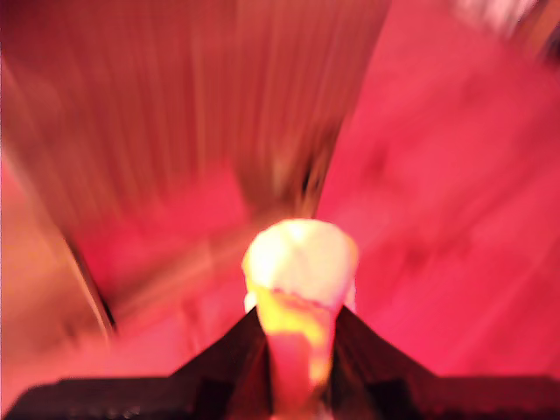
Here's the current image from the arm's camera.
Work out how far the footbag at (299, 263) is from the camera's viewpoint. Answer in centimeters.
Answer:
About 9.5 centimeters.
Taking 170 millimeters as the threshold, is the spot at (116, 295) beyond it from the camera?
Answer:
yes
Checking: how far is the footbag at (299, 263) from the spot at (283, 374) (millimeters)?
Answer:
Around 27 millimeters.
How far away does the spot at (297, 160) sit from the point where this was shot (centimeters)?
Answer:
Its depth is about 26.2 centimeters.
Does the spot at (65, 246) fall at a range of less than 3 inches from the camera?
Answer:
no
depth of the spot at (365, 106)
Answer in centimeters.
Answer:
About 42.2 centimeters.
